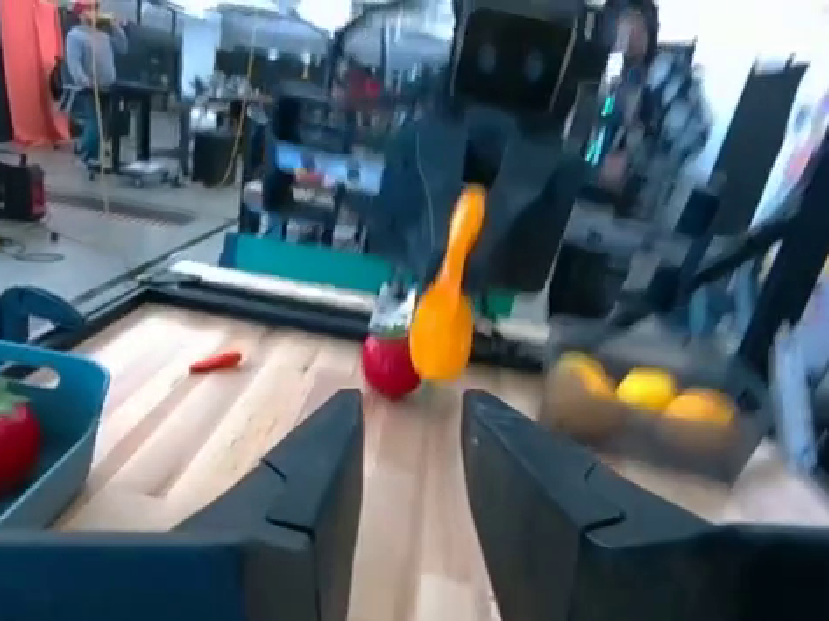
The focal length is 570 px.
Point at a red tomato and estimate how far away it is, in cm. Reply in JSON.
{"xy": [388, 365], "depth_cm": 54.7}
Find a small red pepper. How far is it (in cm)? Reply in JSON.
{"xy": [225, 360], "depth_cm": 57.9}
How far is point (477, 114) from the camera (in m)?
0.236
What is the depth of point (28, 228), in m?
4.060
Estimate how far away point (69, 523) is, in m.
0.354
